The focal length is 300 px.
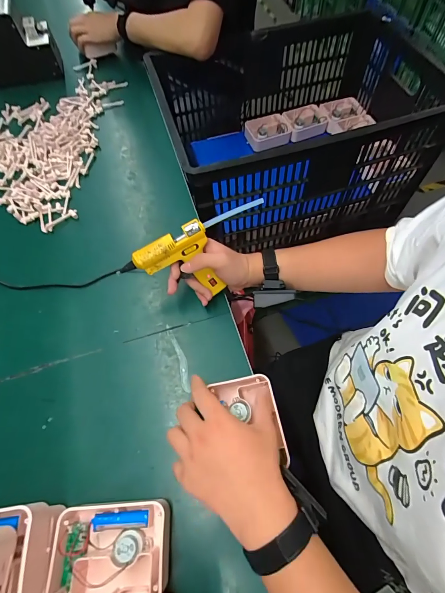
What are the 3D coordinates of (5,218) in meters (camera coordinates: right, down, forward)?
(-0.440, -0.156, 0.634)

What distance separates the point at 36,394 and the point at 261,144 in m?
0.903

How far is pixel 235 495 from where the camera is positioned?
28.4cm

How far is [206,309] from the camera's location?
0.522 meters

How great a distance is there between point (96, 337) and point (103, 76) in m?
0.810

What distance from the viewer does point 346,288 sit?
1.640ft

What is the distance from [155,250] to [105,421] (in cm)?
26.6

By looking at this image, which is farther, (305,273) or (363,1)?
(363,1)

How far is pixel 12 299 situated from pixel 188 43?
713 millimetres

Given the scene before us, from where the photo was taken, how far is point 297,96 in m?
1.002

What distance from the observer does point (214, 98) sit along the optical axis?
1089 mm

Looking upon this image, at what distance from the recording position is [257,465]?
0.307 meters

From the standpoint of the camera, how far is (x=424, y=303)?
0.962 feet

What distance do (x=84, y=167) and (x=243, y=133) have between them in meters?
0.552

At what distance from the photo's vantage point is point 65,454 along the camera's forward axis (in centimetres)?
42.2

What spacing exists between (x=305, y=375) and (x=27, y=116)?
925 mm

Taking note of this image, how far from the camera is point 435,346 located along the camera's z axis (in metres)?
0.267

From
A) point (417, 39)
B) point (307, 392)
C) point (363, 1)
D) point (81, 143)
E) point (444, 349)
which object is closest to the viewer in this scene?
point (444, 349)

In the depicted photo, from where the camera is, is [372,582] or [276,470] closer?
[276,470]

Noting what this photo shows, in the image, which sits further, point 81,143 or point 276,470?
point 81,143

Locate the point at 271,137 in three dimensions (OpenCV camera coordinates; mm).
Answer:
(157, -502, 964)

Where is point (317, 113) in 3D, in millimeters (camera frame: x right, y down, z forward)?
(313, -598, 992)

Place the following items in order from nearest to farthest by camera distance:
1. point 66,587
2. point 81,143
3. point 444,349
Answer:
point 444,349 < point 66,587 < point 81,143
